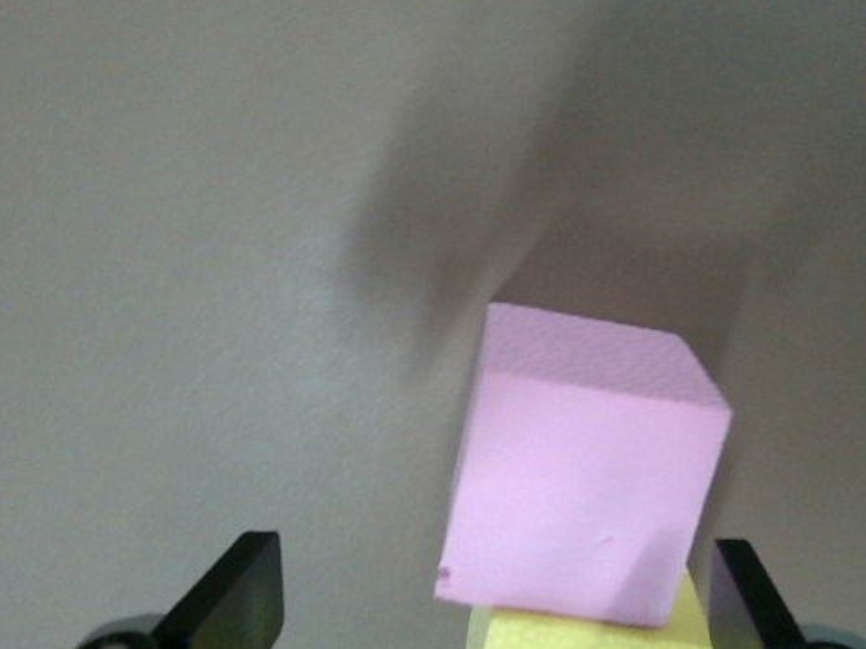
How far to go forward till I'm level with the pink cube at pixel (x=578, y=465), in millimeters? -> Roughly 10 mm.
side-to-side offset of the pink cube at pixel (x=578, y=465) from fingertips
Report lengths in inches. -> Probably 0.7 in right.
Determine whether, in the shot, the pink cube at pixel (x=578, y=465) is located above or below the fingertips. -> In the shot, the pink cube at pixel (x=578, y=465) is above the fingertips.
